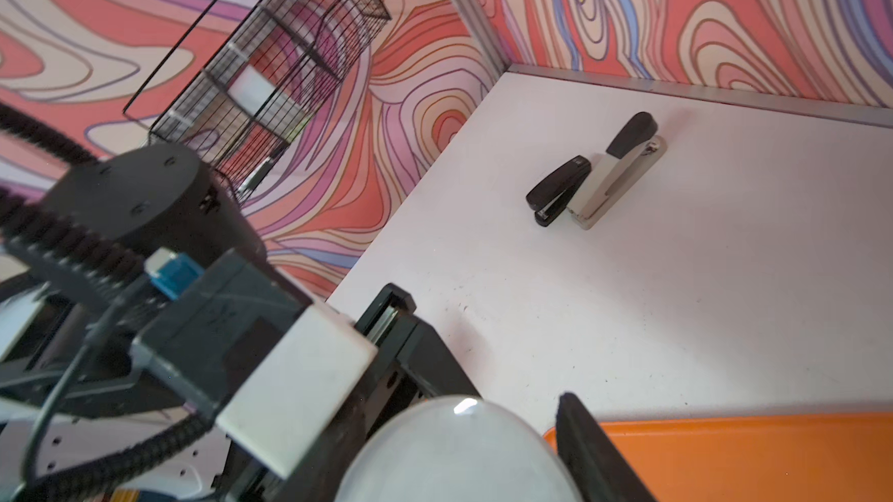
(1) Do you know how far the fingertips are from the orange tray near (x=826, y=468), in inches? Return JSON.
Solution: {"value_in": 13.1}
